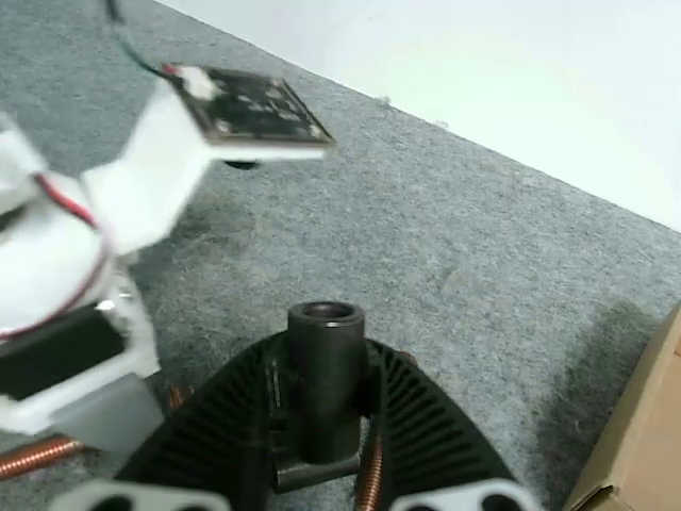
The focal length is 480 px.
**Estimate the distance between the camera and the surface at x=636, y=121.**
Somewhere near 37.1 cm.

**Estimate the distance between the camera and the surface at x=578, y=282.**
Somewhere near 31.8 cm.

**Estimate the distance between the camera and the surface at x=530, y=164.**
Somewhere near 43.0 cm.

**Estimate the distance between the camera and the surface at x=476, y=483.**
Somewhere near 7.6 cm.

